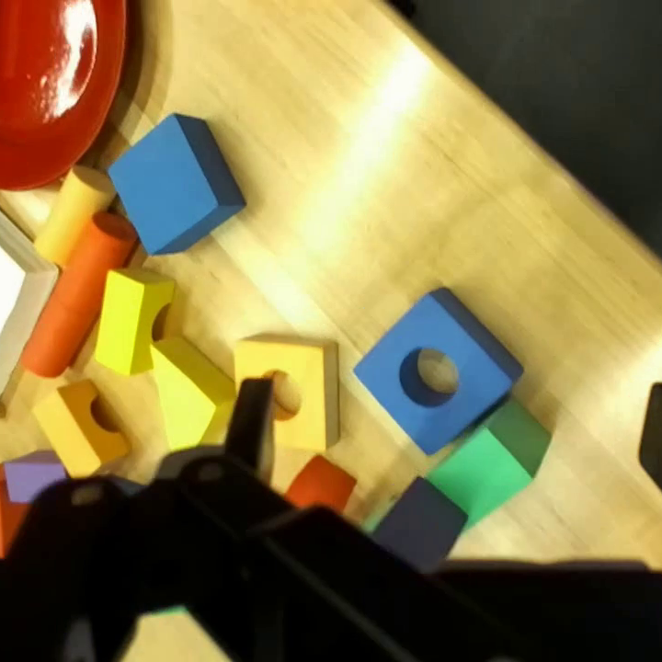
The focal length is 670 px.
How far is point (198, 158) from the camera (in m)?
0.481
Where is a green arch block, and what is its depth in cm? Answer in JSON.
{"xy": [486, 468], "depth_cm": 37.5}
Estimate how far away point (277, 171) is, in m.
0.494
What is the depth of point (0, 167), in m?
0.589
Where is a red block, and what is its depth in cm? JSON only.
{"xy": [321, 482], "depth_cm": 49.4}
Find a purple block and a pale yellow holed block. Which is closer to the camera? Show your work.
Purple block: at (422, 523), depth ≈ 37.4 cm
Pale yellow holed block: at (309, 381), depth ≈ 47.6 cm
Compare the depths: 37.4 < 47.6
Answer: purple block
